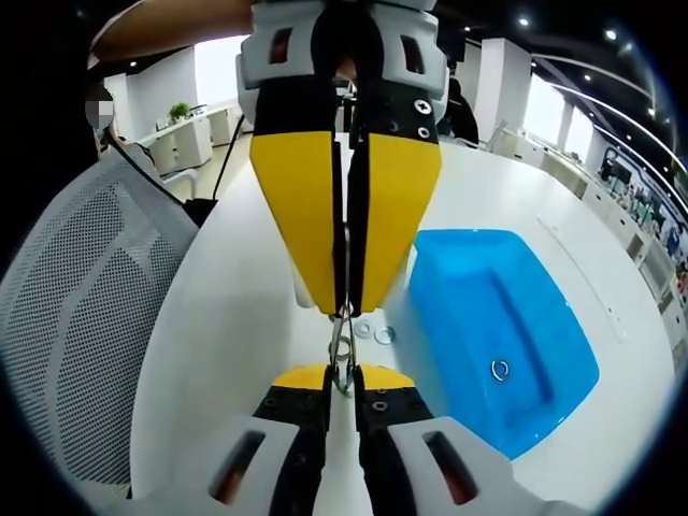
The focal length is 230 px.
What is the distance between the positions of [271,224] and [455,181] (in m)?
0.346

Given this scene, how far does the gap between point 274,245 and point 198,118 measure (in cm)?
333.7

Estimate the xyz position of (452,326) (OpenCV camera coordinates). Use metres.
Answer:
(0.063, 0.038, 0.122)

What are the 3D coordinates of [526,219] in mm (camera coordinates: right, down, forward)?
(323, -76, 308)

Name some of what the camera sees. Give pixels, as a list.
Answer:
- tweezers (350, 337)

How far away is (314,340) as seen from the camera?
157mm

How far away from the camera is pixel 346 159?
42.3cm

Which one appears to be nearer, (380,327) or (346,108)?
(380,327)

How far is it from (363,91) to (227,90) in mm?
4783

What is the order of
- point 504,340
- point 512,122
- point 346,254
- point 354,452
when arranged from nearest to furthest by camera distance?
point 346,254, point 354,452, point 504,340, point 512,122

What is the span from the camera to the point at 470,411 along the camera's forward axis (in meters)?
0.095

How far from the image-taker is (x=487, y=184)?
0.398 meters

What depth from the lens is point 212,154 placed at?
2770 mm

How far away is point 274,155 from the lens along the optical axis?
1.91 inches

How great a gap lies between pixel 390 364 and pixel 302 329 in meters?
0.069

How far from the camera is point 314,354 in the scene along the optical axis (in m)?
0.149

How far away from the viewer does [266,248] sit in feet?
0.741

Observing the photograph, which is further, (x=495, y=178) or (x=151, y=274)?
(x=495, y=178)
